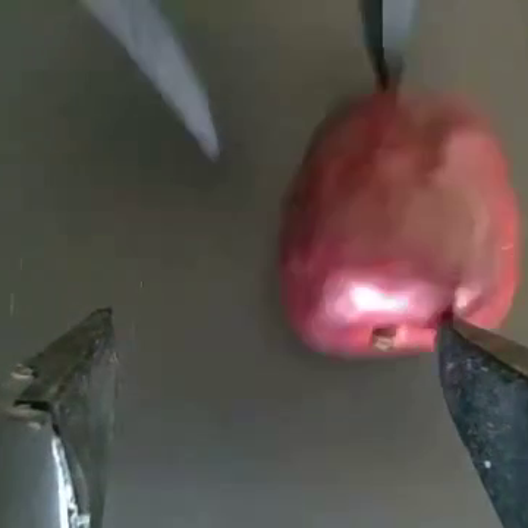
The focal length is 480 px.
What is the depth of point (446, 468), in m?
0.155
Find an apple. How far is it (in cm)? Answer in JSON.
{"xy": [395, 220], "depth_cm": 11.0}
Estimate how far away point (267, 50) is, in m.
0.188
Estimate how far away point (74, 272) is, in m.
0.180
